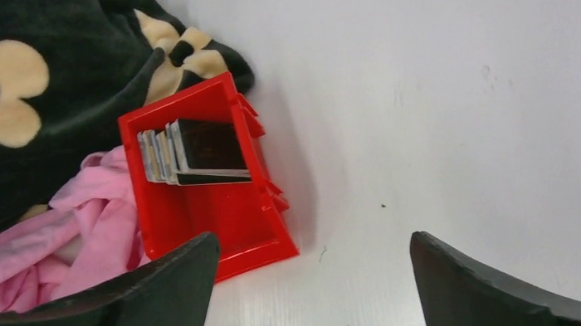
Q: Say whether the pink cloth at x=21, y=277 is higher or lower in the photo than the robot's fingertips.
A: lower
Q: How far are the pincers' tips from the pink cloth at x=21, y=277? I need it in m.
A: 0.382 m
